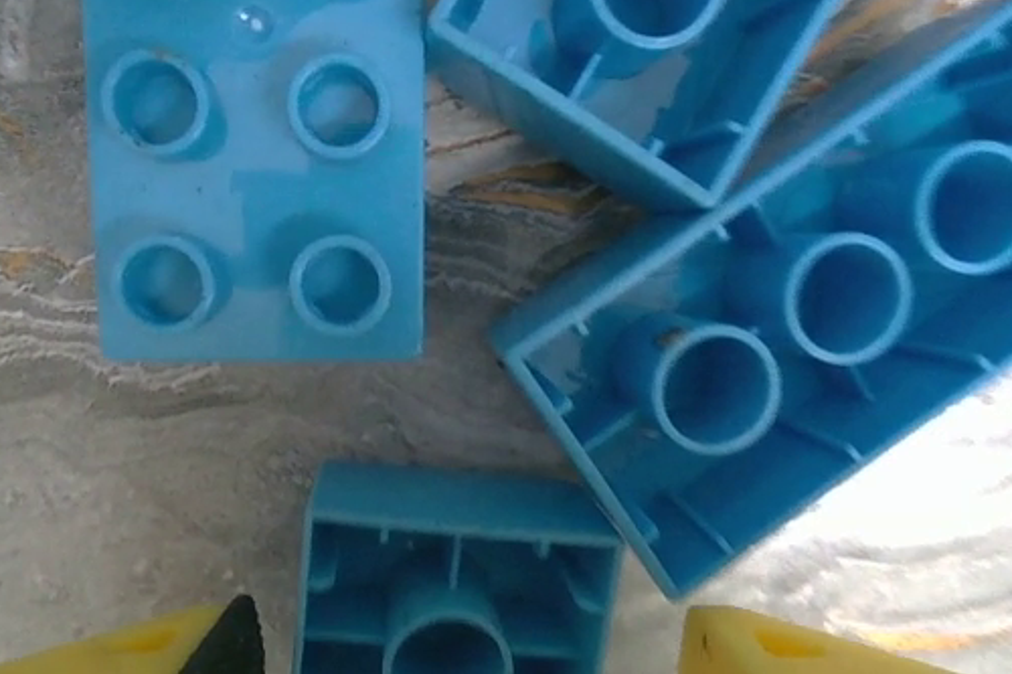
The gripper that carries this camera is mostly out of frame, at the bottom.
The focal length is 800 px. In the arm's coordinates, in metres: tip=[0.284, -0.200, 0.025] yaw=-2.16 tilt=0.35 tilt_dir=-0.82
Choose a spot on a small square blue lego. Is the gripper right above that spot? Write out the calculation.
Small square blue lego: pixel (448, 642)
Going straight down, the gripper lands at: (464, 650)
Error right in the picture ≈ -0.002 m
Error up in the picture ≈ 0.003 m
Picture right, in the arm's axes = (cos(yaw), sin(yaw)) = (cos(-2.16), sin(-2.16)) = (-0.556, -0.831)
Picture up, in the arm's axes = (-sin(yaw), cos(yaw)) = (0.831, -0.556)
Move = error right × picture right + error up × picture up = -0.002 × (-0.556, -0.831) + 0.003 × (0.831, -0.556) = (0.004, 0.000) m
Target = tip + move = (0.284, -0.200) + (0.004, 0.000) = (0.288, -0.200) m
Distance to move = √(0.004² + 0.000²) = 0.004 m
Lined up (within 0.02 m)? 0.004 < 0.02, so yes
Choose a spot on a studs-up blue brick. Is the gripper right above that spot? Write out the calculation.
Studs-up blue brick: pixel (251, 106)
Going straight down, the gripper lands at: (464, 650)
Error right in the picture ≈ -0.021 m
Error up in the picture ≈ 0.060 m
Picture right, in the arm's axes = (cos(yaw), sin(yaw)) = (cos(-2.16), sin(-2.16)) = (-0.556, -0.831)
Picture up, in the arm's axes = (-sin(yaw), cos(yaw)) = (0.831, -0.556)
Move = error right × picture right + error up × picture up = -0.021 × (-0.556, -0.831) + 0.060 × (0.831, -0.556) = (0.062, -0.016) m
Target = tip + move = (0.284, -0.200) + (0.062, -0.016) = (0.346, -0.216) m
Distance to move = √(0.062² + (-0.016)²) = 0.064 m
Lined up (within 0.02 m)? 0.064 ≥ 0.02, so no
